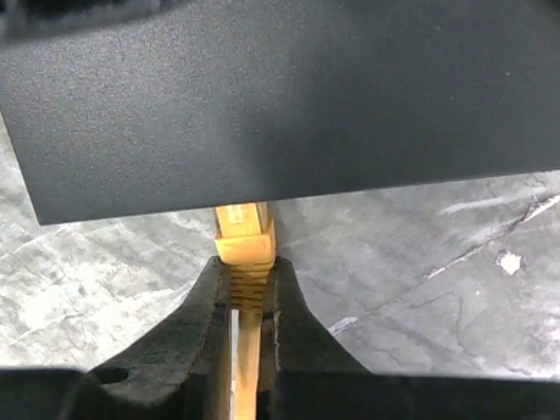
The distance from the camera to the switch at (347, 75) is 112 mm.
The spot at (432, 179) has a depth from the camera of 119 mm.
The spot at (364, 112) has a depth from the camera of 115 mm.
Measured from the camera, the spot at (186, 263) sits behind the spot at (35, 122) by 34 mm.
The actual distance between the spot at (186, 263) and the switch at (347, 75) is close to 71 mm.
